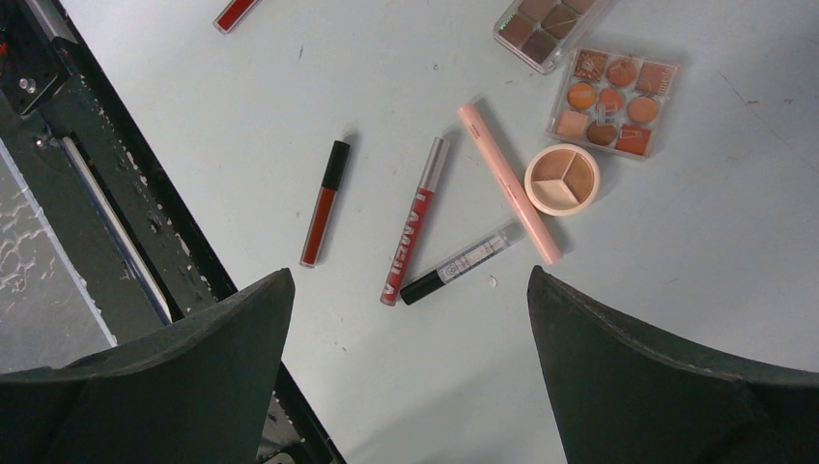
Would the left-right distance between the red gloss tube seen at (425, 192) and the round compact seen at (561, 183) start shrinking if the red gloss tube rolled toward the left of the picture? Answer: no
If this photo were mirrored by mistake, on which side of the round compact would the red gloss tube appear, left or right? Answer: right
